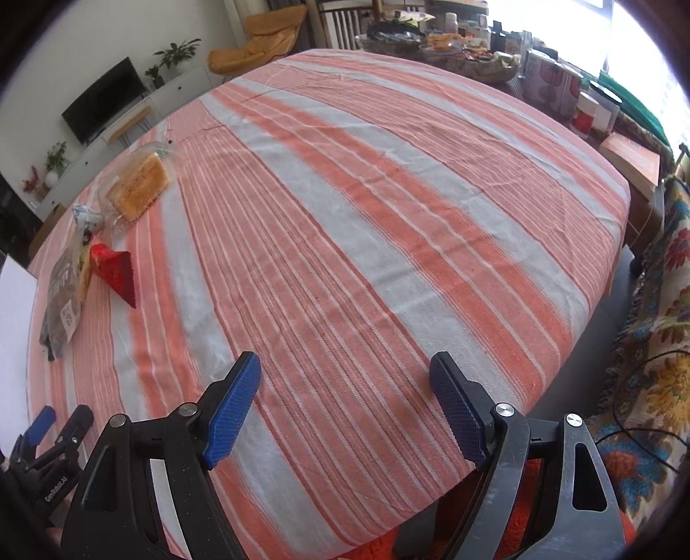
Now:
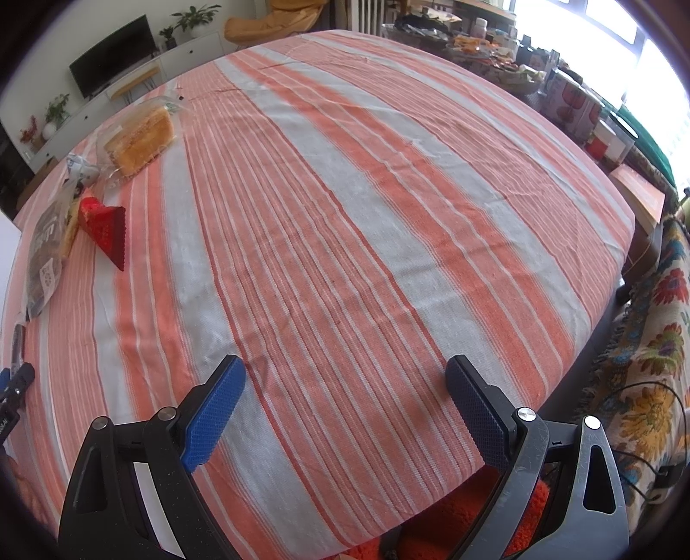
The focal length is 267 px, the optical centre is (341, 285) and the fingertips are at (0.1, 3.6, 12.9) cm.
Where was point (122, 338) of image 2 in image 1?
[140, 367]
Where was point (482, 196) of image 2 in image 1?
[458, 193]
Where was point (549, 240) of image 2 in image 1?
[533, 225]
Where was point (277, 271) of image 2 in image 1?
[267, 294]
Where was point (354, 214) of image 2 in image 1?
[333, 232]
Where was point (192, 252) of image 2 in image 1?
[194, 285]
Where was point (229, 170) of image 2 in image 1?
[220, 206]
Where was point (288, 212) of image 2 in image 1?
[273, 238]
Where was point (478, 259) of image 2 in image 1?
[456, 257]
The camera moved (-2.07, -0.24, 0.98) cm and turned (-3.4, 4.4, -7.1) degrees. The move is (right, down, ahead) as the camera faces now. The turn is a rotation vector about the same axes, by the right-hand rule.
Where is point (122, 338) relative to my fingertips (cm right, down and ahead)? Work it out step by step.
Same point in image 1: (140, 367)
Lens distortion: too large to triangulate
Depth by eye ~ 12.2 cm
Right of the camera ~ -13.6 cm
Down from the camera ~ 3.3 cm
Offset = (right, down, depth) - fingertips = (-13.6, 3.3, 12.2) - (0.1, 3.6, 12.9) = (-13.7, -0.3, -0.7) cm
Between the fingers? no
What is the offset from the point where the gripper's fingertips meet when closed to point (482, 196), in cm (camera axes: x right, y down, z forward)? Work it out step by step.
Same point in image 1: (458, 193)
Lens distortion: too large to triangulate
Depth by eye ~ 15.7 cm
Right of the camera ~ 9.6 cm
Down from the camera ~ -6.1 cm
Offset = (right, down, depth) - fingertips = (9.6, -6.1, 15.7) - (0.1, 3.6, 12.9) = (9.5, -9.7, 2.8) cm
Between the fingers? no
